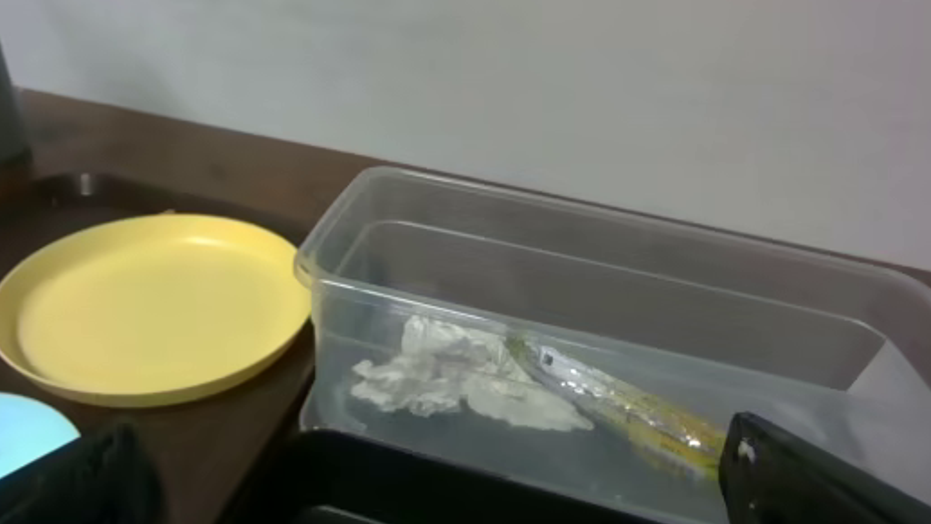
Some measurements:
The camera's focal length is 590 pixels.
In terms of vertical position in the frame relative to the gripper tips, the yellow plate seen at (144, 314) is further up.
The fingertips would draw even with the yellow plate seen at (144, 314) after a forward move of 9 in.
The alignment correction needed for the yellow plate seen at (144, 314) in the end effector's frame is 7 in left and 4 in down.
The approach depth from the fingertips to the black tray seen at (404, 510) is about 5 in.
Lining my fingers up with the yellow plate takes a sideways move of 7 in left.
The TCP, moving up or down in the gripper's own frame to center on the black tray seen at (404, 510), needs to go 5 in down.
